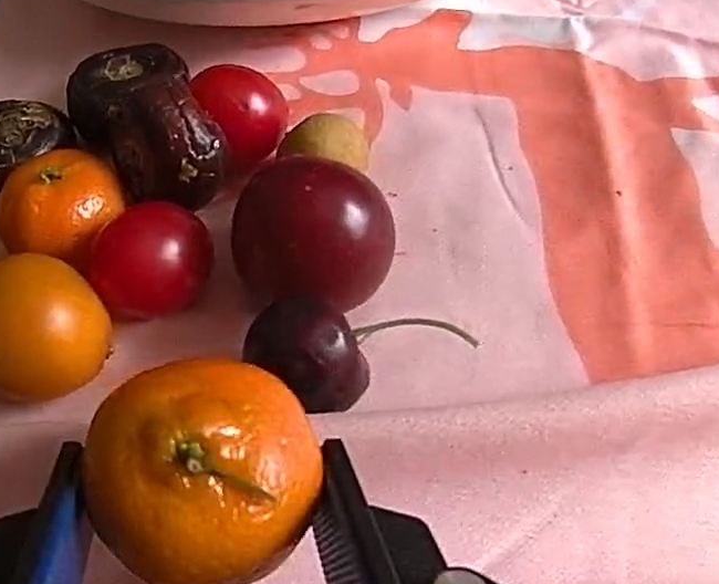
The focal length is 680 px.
Tell me if the spot at pixel (48, 134) is beyond 30 cm from the camera. Answer yes or no.

No.

Between the spot at pixel (458, 502) and the spot at pixel (13, 142), which is at greater depth? Answer in a sentence.

The farther one is the spot at pixel (13, 142).

Depth of the spot at pixel (21, 135) from the viewer? Tell me briefly.

Looks like 18.7 cm.

Estimate how far from the lens the spot at pixel (354, 114) is. Answer in a sentence.

It's about 21.5 cm away.

The spot at pixel (132, 173) is how far from the camera? Answer in a sentence.

The camera is 17.8 cm from the spot at pixel (132, 173).

Does the spot at pixel (191, 52) sit beyond the 9.9 cm mark from the camera? Answer yes or no.

Yes.

Report the point-to-point distance between the spot at pixel (132, 173) and the spot at pixel (21, 135). Answer in a sentence.

It comes to 4.5 cm.

